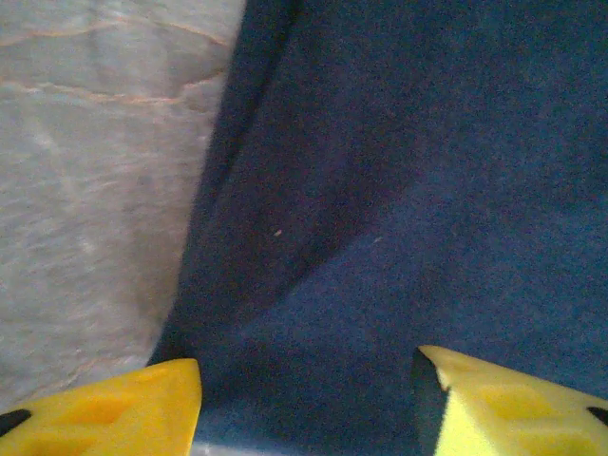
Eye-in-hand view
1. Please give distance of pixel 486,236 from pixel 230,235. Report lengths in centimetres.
About 7.7 centimetres apart.
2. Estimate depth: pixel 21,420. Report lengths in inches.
2.5 inches or so.
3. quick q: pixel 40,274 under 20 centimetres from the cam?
Yes
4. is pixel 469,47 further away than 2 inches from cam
Yes
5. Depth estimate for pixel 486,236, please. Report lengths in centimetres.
Depth: 11.4 centimetres.
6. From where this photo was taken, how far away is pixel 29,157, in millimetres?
That's 89 millimetres.
